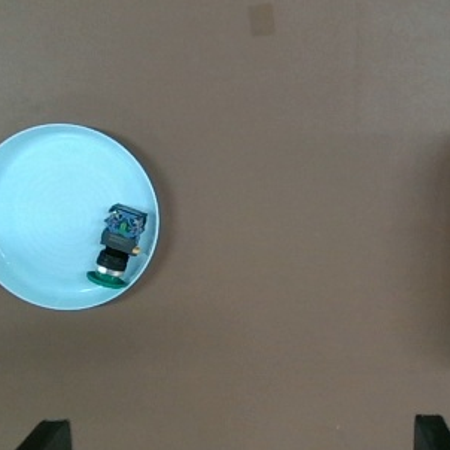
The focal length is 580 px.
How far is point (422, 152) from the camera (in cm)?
58.4
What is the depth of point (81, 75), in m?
0.562
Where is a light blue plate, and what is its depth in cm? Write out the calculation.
Location: (48, 184)
Endpoints: (63, 124), (63, 309)
Span in pixels = 309 − 124 = 185 px
Actual span ≈ 18.3 cm
Depth = focal length × actual span ÷ span in pixels = 580 × 18.3 ÷ 185 = 57.4 cm
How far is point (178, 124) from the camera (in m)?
0.572
